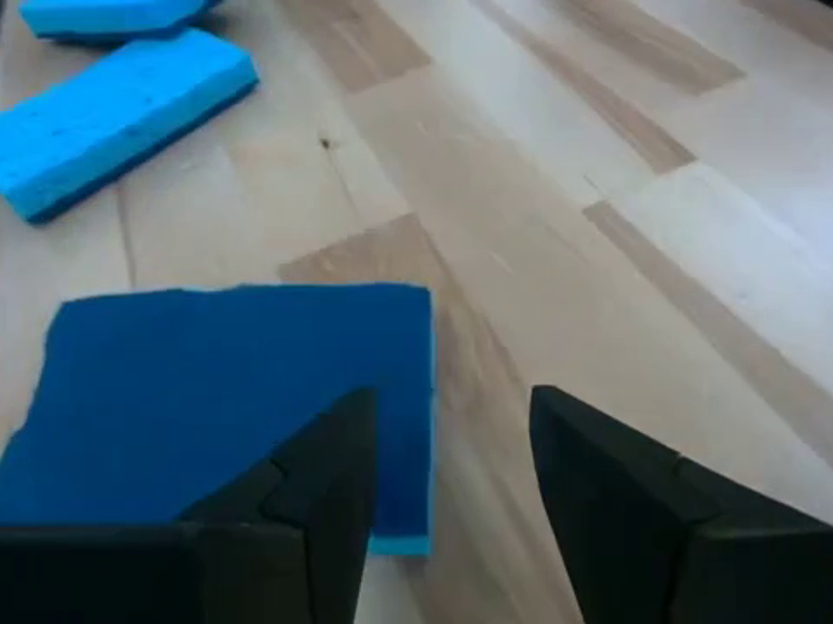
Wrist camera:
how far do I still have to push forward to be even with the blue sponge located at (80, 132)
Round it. 5 inches
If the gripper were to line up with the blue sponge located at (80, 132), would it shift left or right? left
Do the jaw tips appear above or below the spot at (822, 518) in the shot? above
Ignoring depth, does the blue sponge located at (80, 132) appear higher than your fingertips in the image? yes
